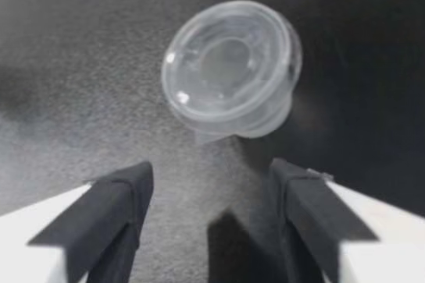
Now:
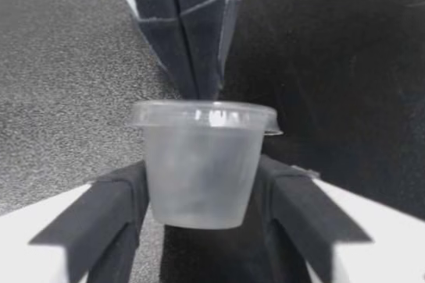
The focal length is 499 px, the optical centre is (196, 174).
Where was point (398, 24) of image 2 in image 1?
out of view
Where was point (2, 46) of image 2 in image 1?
[60, 13]
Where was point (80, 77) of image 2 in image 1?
[128, 35]
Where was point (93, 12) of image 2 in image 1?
out of view
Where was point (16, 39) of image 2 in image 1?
[73, 6]
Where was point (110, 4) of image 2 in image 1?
out of view
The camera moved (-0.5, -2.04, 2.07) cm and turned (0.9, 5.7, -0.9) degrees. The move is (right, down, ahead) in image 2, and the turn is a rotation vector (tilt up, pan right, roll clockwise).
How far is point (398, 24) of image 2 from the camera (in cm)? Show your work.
Match in image 1: out of view, so can't triangulate
Estimated depth ≈ 15.8 cm
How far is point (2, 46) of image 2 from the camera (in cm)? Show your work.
Match in image 1: (60, 13)
Lens distortion: small
Corrected for the turn = (60, 13) rotated by (-0.9, -5.7, 0.9) degrees = (8, 14)
Shift in y = 14 − 46 = -32 px
Pixels from centre = 14 − 174 = -160 px
Depth = (focal length × move down − pixels from centre × move ahead) ÷ shift = (499 × (-2.04) − (-160) × 2.07) ÷ (-32) = (-1017.96 − (-331.2)) ÷ (-32) = -686.76 ÷ (-32) = 21.5 cm
